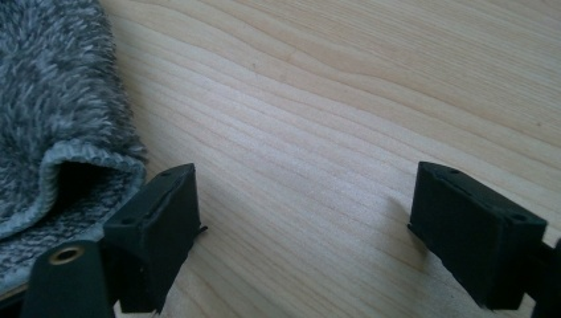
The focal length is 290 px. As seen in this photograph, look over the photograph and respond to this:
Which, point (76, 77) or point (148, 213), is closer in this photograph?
point (148, 213)

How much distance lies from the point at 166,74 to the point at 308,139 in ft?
0.257

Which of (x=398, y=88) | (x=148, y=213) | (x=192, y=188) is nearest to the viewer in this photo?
(x=148, y=213)

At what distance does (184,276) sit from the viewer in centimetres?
9.7

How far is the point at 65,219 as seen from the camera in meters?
0.095

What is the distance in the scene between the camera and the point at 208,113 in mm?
129

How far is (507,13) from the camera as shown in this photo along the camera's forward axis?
0.534 ft

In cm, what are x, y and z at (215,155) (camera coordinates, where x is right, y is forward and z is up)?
(-2.7, 11.9, 0.1)

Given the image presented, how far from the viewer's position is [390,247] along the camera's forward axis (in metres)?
0.101

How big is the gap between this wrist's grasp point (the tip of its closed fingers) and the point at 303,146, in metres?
0.014

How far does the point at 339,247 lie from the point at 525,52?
0.144 meters

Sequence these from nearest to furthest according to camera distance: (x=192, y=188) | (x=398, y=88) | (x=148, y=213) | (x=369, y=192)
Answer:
(x=148, y=213), (x=192, y=188), (x=369, y=192), (x=398, y=88)

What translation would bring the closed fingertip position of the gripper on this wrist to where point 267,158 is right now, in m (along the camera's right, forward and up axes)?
(-0.014, 0.006, 0.007)

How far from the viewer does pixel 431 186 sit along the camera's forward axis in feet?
0.259

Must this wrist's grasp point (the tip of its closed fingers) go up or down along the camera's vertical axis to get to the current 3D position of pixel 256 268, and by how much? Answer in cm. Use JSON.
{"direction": "down", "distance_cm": 3.1}

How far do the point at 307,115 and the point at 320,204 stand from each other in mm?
42

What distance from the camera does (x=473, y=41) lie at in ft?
0.498

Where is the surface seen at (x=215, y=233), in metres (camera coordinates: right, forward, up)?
(-0.023, 0.103, -0.027)

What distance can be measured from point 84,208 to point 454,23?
0.650 feet

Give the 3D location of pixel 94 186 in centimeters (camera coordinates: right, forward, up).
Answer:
(-6.5, 10.0, -1.0)

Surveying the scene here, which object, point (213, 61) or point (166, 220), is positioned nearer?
point (166, 220)

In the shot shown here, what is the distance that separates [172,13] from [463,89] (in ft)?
0.524

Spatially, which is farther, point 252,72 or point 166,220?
point 252,72

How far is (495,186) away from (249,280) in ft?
0.329

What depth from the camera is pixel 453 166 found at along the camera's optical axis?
0.380 ft

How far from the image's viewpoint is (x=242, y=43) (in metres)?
0.152

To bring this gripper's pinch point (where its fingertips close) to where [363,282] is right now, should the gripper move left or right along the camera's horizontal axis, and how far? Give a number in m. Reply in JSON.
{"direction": "right", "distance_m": 0.019}
